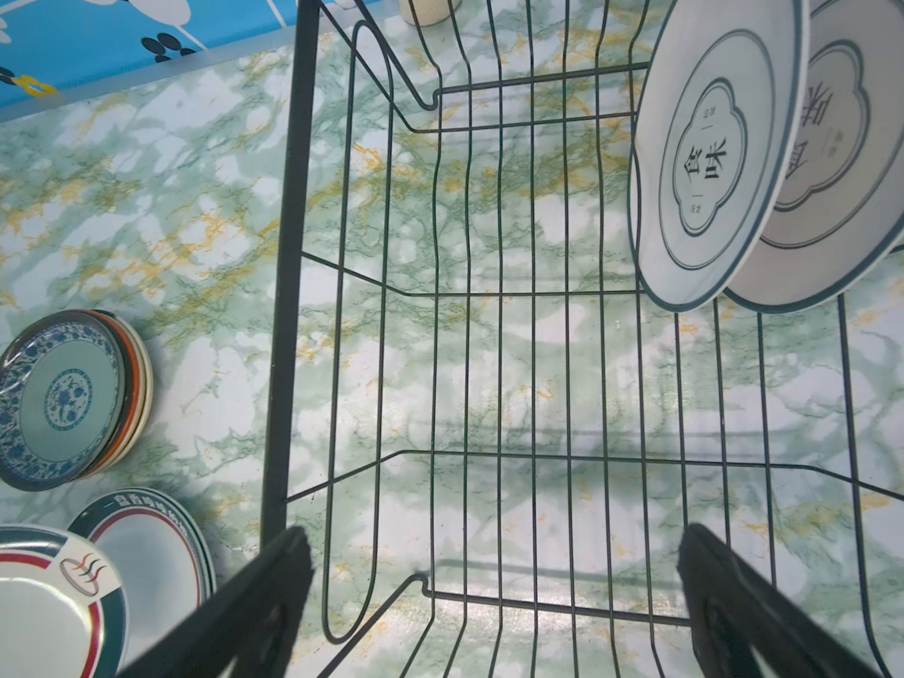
<question>How far away along the pointing direction is the pale plate located at (898, 52) from the gripper fingertips? Give it in centimeters.</question>
<answer>12.9</answer>
<question>What up/down adjustment of the end effector, in its own frame, centers it on the pale plate located at (898, 52)? Give it in centimeters.</question>
<answer>up by 11.5</answer>
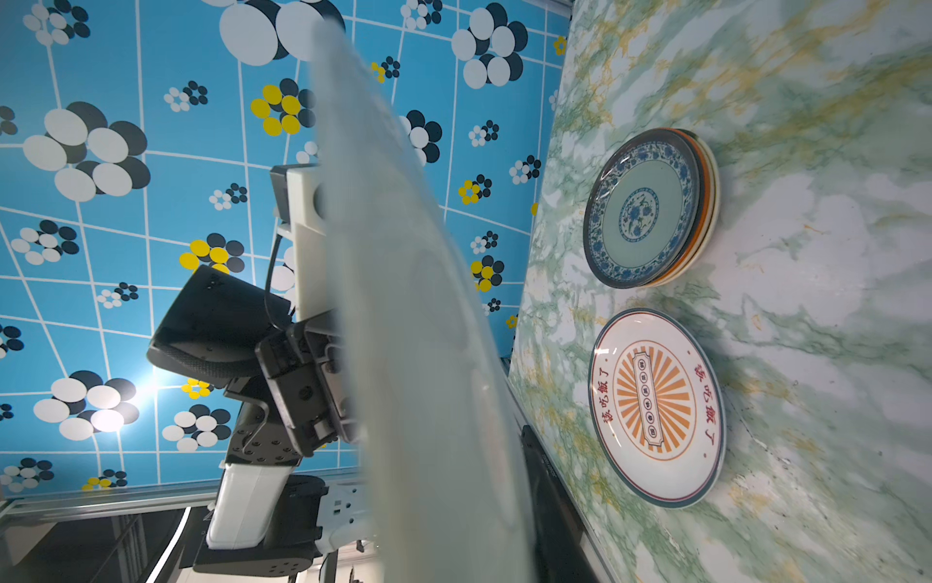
<question>How far away along the pointing direction is the plate located at (655, 395) from the gripper fingertips? Give it in centimeters.</question>
<answer>18.6</answer>
